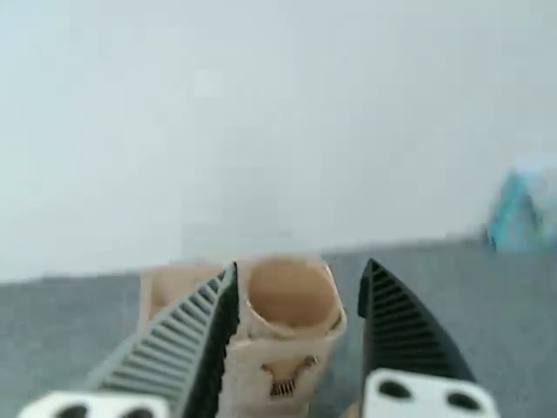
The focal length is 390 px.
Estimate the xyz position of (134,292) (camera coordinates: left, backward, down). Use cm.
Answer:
(15.9, -43.7, 8.9)

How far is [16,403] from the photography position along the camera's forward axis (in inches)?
13.68

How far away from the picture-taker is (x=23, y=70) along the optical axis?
33.6 centimetres

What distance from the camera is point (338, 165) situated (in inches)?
18.54

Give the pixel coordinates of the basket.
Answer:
(278,375)

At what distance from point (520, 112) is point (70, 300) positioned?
21.63 inches

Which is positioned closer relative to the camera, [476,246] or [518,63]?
[518,63]

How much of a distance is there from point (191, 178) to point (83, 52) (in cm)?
16.1

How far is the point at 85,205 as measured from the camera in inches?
17.53

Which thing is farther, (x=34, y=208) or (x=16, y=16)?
(x=34, y=208)

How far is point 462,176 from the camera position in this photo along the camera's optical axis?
1.711ft

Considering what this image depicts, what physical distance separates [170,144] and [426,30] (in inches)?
10.84

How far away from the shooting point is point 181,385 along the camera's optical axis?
3.07 inches

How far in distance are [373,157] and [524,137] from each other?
196 mm

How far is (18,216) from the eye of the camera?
1.441ft

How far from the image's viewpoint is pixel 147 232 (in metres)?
0.49

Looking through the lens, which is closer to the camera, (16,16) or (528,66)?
(16,16)

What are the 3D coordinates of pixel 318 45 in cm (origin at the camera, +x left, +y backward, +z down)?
(-3.8, -36.6, -15.4)
